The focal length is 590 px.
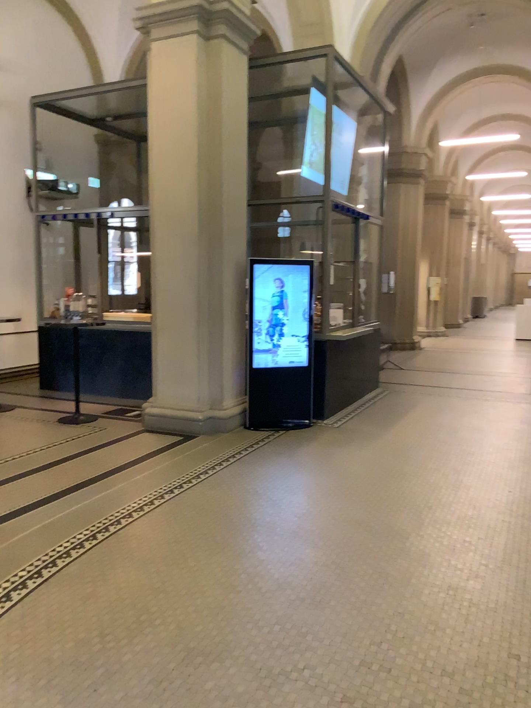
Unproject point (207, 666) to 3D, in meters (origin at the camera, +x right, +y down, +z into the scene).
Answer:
(-0.23, 1.28, 2.36)

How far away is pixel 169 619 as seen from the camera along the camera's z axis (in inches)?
106

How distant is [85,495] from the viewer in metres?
4.22

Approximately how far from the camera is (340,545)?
3477 millimetres

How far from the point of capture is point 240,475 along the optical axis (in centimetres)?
472

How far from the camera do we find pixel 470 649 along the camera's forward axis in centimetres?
249

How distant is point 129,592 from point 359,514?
1.65m

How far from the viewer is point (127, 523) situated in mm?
3744

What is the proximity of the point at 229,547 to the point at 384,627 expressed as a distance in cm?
108

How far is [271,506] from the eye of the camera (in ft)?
13.4

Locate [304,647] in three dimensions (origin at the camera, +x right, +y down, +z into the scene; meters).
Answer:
(0.17, 1.27, 2.49)

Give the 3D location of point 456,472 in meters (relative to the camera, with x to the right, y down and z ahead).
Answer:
(1.52, 1.00, 4.66)

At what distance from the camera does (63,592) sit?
2.91m

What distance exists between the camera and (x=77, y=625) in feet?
8.66

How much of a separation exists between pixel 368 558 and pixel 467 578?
531mm
